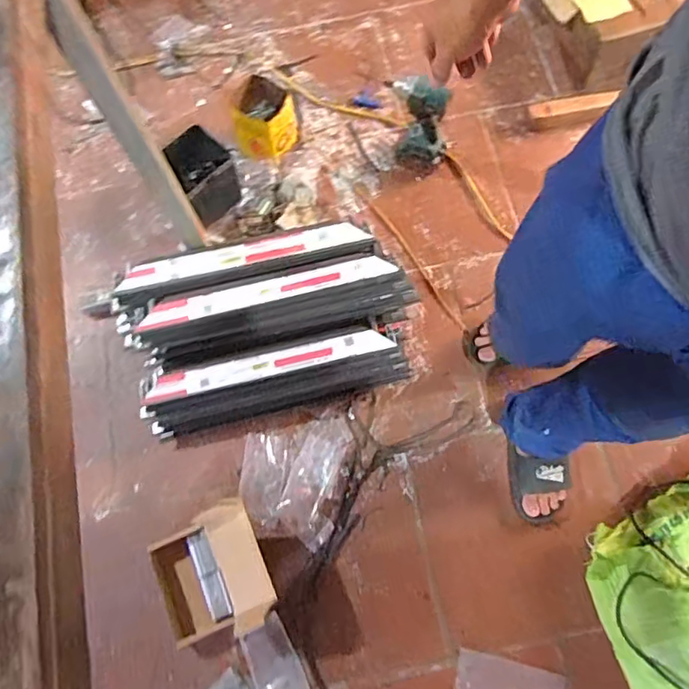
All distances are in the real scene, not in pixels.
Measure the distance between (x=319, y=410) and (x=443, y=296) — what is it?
0.388m

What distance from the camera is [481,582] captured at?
1.134 metres

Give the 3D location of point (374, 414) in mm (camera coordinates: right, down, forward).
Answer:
(64, 152, 1240)

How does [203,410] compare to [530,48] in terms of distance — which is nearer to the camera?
[203,410]

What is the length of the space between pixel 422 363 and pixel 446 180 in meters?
0.471

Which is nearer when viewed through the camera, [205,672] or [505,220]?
[205,672]

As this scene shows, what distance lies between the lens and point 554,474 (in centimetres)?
111.2

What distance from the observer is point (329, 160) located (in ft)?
4.750

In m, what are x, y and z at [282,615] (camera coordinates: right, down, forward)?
(-0.120, 0.526, 1.110)

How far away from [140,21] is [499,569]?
1695 mm

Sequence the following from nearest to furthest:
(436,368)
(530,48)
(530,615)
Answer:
(530,615), (436,368), (530,48)

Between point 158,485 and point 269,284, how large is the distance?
1.634 feet

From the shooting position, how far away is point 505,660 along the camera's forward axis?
106.9cm

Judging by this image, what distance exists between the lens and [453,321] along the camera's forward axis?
1295mm

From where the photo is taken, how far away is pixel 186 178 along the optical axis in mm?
1390

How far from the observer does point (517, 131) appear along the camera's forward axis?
4.690 feet

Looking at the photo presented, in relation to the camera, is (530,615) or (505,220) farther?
(505,220)

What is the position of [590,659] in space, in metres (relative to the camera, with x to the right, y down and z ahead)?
(0.459, 0.587, 1.065)

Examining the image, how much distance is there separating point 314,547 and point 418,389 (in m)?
0.393

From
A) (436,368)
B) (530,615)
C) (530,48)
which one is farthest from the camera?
(530,48)

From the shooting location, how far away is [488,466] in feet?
3.917

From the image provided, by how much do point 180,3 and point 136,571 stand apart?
1.520 meters

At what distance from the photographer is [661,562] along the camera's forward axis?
1.014 metres
